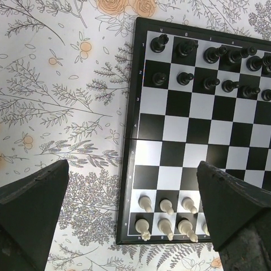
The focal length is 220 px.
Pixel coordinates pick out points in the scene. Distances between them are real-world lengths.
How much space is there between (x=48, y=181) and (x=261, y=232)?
0.321 feet

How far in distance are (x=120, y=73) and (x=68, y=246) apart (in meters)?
0.24

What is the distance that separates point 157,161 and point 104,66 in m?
0.14

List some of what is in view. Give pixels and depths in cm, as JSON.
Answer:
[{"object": "board", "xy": [218, 130], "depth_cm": 29.0}]

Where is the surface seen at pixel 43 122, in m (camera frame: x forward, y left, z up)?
(0.264, 0.111, 0.015)

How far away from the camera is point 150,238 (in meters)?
0.29

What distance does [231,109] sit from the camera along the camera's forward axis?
29.0 cm

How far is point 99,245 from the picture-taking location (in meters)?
0.30

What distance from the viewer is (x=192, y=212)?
0.28 m

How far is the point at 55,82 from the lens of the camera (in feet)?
0.86

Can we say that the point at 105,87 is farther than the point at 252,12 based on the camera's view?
No

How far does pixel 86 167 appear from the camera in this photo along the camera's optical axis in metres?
0.28

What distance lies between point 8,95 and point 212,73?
24.8 cm

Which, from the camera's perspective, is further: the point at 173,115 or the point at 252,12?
the point at 252,12

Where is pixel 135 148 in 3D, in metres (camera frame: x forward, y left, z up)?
(0.273, 0.000, -0.016)

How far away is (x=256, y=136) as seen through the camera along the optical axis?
0.30 m

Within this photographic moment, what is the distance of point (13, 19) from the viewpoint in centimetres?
24.4

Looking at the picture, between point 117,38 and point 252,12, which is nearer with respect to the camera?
point 117,38
